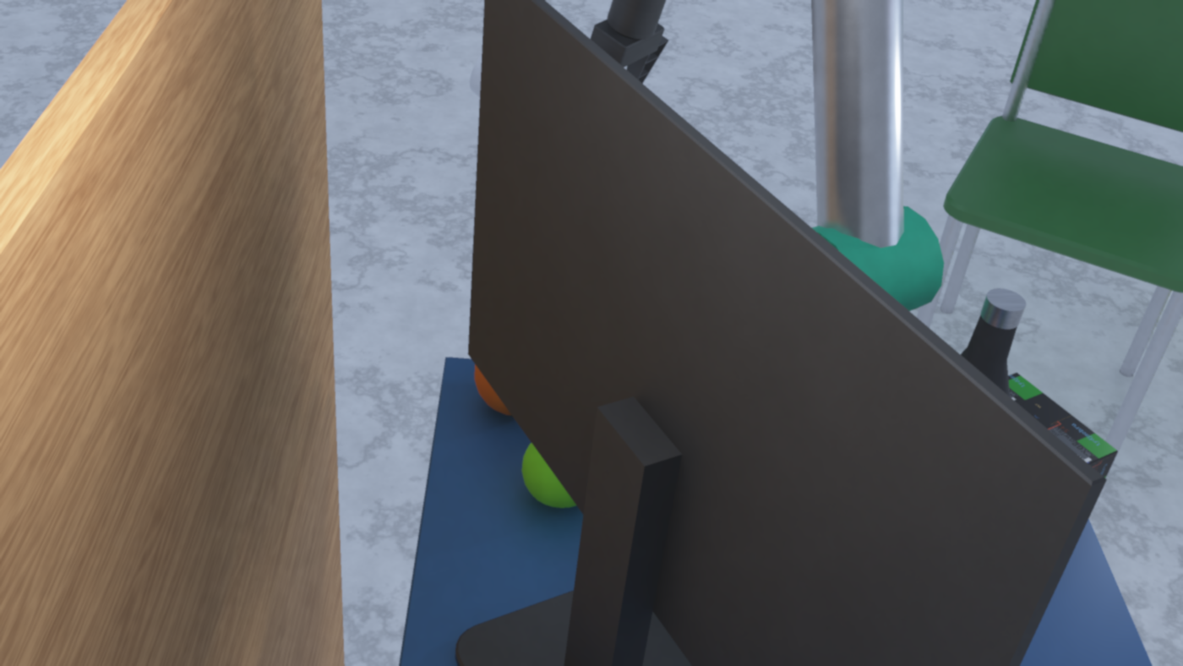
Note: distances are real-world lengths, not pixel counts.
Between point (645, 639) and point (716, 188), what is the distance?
1.079 ft

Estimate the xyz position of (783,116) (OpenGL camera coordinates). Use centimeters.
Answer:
(51.4, 57.9, -338.3)

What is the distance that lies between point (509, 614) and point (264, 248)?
33.0cm

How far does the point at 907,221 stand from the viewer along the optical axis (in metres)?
1.07

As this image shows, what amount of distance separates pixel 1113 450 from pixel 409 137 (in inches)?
89.99

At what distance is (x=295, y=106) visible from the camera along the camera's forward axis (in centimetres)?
93.8

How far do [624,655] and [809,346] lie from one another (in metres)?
0.31

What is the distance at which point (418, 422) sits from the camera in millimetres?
2272

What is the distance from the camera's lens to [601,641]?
0.82 meters

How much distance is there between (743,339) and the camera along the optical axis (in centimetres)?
64.0

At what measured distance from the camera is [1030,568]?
495 millimetres

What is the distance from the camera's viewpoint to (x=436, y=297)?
101.60 inches

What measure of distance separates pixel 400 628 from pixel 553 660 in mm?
1024

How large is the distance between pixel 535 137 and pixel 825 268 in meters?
0.29

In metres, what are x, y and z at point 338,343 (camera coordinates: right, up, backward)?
(-0.486, -0.020, -2.430)

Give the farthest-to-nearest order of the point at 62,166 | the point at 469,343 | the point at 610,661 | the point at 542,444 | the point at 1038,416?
1. the point at 1038,416
2. the point at 469,343
3. the point at 542,444
4. the point at 610,661
5. the point at 62,166

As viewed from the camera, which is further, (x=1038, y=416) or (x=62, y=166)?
(x=1038, y=416)

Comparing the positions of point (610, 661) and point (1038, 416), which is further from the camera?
point (1038, 416)

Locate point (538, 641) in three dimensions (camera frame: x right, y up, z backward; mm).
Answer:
(-39, -230, -944)

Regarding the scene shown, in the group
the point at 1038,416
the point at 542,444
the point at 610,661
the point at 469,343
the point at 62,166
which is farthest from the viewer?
the point at 1038,416

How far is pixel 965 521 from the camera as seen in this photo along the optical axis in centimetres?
52.2

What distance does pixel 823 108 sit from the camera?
1.01 metres
